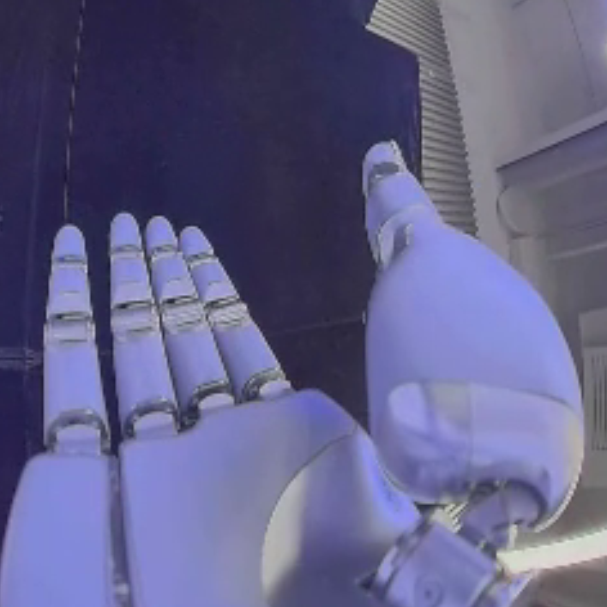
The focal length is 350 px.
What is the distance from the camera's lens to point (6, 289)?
22.36 inches

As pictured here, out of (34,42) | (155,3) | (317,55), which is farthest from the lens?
(317,55)

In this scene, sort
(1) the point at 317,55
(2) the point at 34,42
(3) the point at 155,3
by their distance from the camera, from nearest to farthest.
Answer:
(2) the point at 34,42
(3) the point at 155,3
(1) the point at 317,55

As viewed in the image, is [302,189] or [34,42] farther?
[302,189]

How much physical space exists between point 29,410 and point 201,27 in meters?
0.832

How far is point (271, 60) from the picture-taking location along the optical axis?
0.823 m

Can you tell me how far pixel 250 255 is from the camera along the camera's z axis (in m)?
0.814

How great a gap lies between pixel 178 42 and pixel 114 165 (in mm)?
293

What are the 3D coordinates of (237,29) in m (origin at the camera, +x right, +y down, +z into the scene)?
(-0.175, -0.563, 0.765)

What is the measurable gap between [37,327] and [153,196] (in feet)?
1.133

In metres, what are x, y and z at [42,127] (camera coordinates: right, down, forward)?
(-0.561, -0.266, 0.567)

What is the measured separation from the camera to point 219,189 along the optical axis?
0.781m

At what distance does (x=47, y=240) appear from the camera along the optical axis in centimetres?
60.1

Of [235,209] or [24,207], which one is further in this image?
[235,209]

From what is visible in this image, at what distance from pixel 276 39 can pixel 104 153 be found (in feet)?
1.717

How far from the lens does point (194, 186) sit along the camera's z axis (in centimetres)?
75.0

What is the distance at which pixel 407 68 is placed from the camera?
3.614 feet

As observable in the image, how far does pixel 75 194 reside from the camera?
61.8cm

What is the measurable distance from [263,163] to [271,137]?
62 millimetres

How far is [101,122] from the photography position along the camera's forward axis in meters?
0.629

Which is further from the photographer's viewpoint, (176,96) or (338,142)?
(338,142)

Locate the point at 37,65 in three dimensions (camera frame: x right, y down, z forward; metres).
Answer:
(-0.592, -0.377, 0.540)

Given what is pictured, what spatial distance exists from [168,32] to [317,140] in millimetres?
464
